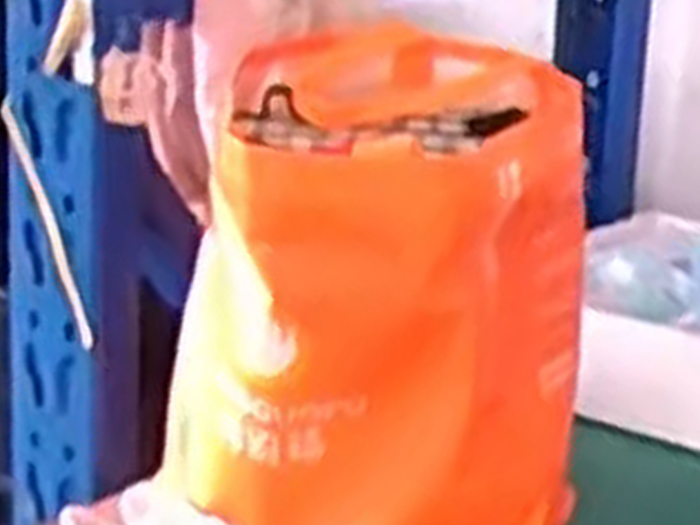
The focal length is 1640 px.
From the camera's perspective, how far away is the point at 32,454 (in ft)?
3.150

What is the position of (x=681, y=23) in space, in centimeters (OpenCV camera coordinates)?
(26.1, -18.8, 127.9)

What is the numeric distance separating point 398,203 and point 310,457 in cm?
14.0

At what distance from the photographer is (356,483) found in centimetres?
79.3

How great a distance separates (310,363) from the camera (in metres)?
0.767

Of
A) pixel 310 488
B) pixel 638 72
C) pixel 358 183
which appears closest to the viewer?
pixel 358 183

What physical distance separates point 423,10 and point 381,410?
64.3cm

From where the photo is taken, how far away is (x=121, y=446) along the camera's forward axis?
96.9 cm

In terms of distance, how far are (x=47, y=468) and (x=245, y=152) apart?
0.305 meters

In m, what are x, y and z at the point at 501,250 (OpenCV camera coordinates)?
(0.072, -0.006, 0.782)

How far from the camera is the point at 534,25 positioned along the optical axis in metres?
1.366

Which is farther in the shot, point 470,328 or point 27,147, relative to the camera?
point 27,147

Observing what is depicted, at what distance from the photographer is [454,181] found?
73.1 cm

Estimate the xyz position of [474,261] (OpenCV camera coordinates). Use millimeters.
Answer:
(58, -1, 765)

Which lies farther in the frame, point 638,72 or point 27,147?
point 638,72

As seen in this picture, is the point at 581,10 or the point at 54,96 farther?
the point at 581,10

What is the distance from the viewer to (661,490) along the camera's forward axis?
1.029 m

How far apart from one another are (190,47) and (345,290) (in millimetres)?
242

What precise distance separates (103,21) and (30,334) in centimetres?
19.5

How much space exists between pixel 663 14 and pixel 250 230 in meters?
0.641

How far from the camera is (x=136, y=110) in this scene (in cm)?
88.5

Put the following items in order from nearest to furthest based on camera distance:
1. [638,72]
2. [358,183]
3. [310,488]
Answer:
[358,183], [310,488], [638,72]

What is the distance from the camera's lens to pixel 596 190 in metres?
1.307
